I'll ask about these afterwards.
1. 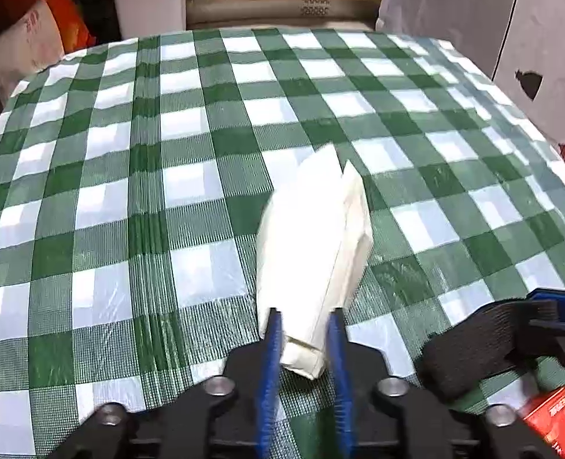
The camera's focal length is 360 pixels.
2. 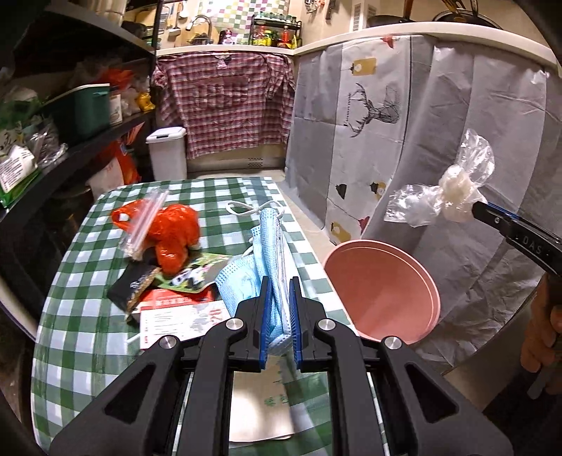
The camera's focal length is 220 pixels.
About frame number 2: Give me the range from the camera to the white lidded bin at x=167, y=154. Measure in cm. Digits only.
94.0
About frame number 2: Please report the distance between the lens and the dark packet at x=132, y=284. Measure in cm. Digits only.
22.0
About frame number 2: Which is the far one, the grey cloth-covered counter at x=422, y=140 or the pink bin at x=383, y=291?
pink bin
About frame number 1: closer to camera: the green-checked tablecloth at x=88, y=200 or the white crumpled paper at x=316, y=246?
white crumpled paper
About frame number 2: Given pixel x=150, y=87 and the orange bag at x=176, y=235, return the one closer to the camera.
orange bag at x=176, y=235
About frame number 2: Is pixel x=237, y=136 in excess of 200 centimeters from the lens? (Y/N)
N
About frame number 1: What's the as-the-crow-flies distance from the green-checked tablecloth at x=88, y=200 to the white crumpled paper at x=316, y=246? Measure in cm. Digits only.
14.0
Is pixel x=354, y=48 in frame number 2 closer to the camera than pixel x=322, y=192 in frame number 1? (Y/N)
N
